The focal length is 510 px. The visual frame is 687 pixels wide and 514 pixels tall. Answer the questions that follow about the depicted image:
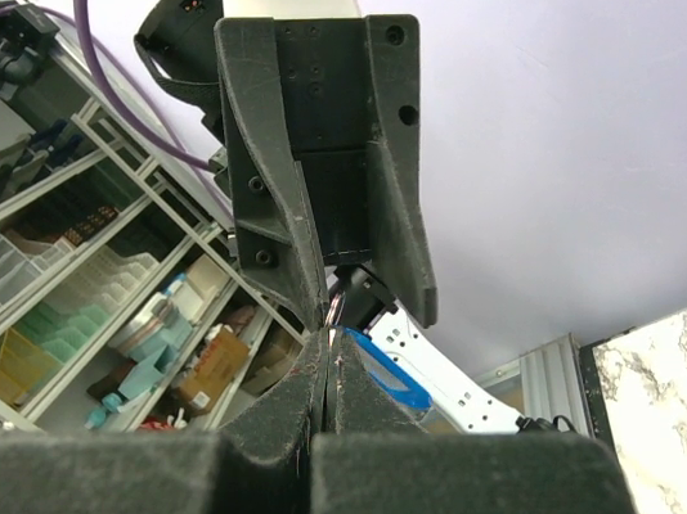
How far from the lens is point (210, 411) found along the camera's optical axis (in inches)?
91.97

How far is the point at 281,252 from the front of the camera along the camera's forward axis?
0.689 feet

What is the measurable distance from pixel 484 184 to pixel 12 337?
1.923 metres

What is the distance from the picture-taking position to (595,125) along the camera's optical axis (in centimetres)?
63.6

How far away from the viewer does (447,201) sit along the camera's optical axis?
0.743 m

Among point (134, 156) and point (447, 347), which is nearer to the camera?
point (447, 347)

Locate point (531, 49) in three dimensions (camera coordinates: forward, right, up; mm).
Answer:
(608, 227, 250)

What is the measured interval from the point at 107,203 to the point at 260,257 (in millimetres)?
2717

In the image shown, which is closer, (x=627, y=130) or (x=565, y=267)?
(x=627, y=130)

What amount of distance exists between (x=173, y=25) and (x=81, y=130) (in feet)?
9.608

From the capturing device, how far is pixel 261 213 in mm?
210

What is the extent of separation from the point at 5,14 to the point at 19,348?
161.2cm

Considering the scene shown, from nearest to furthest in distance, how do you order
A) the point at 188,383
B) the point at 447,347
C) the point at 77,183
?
the point at 447,347 < the point at 188,383 < the point at 77,183

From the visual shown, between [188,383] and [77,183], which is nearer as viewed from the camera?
[188,383]

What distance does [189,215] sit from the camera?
294.3 centimetres

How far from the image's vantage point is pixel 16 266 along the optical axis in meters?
2.104

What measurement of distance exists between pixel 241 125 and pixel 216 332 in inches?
99.50

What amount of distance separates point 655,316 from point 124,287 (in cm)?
232.3

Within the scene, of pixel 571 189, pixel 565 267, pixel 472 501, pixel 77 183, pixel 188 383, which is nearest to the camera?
pixel 472 501

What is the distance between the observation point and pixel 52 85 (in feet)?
9.650

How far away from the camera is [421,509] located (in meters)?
0.030

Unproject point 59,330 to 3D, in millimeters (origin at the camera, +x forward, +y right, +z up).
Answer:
(2094, -1176, -307)

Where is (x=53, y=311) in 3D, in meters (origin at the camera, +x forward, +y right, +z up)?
(2.147, -1.232, -0.233)
